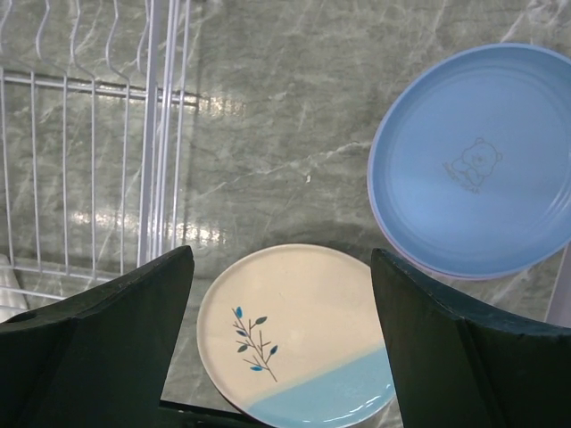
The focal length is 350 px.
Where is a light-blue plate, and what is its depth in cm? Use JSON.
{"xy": [468, 177], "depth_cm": 32.2}
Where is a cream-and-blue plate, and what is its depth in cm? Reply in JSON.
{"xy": [292, 349], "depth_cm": 34.8}
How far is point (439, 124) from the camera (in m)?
0.313
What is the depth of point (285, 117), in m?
0.338
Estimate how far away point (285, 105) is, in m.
0.335
